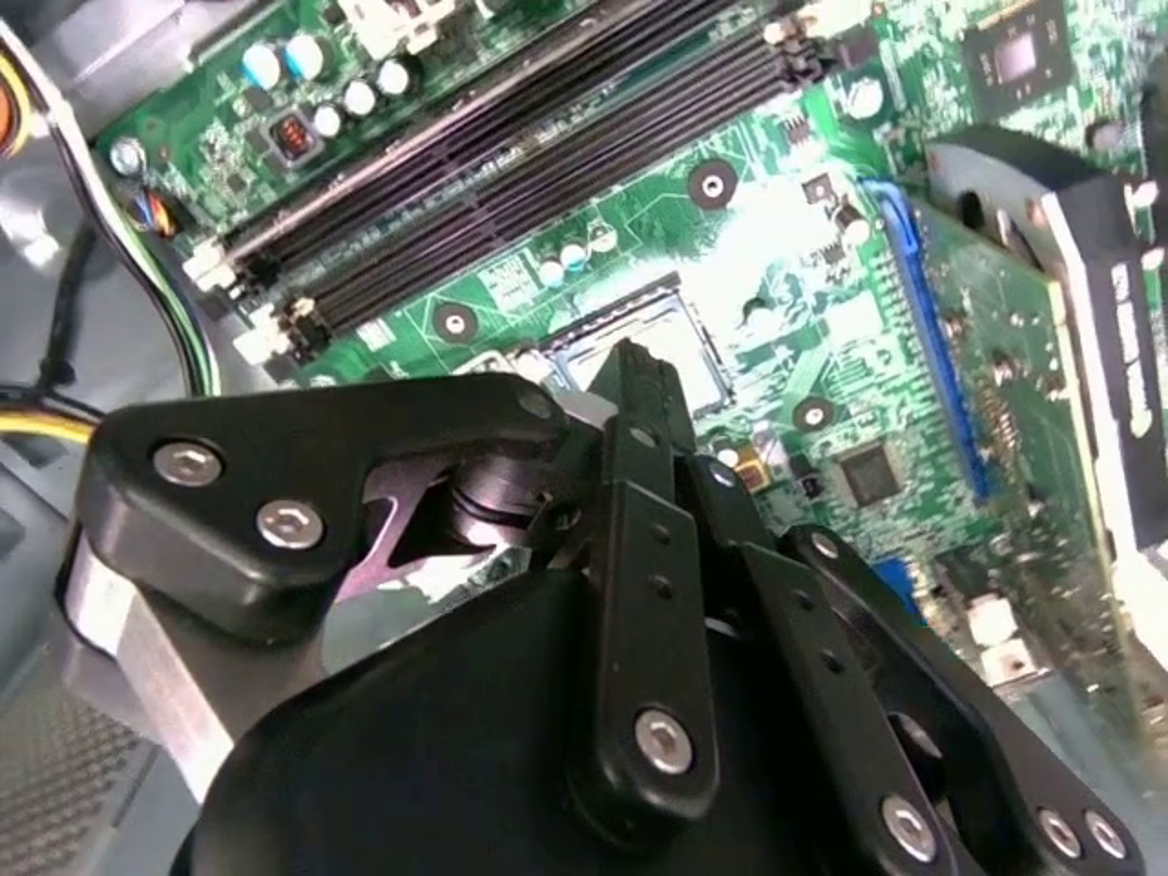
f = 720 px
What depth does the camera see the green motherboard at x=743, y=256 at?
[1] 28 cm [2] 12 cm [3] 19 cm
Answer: [3]
